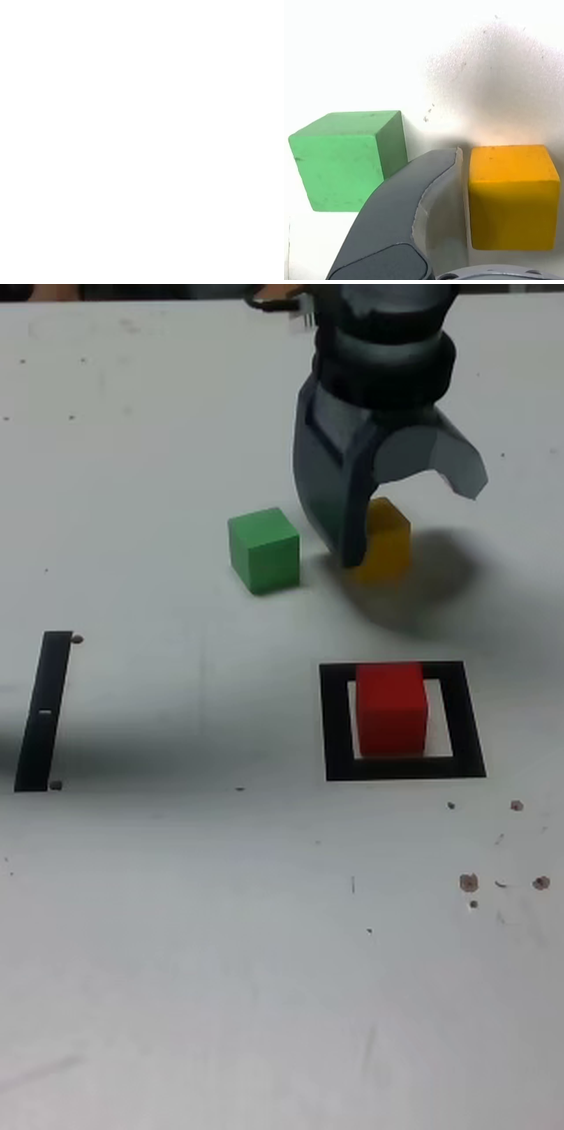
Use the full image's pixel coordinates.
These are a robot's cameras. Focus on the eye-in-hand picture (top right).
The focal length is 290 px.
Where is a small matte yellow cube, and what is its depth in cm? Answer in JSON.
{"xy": [513, 195], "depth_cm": 12.5}
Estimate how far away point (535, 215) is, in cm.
12.7
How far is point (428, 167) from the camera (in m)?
0.11
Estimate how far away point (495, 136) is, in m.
0.16
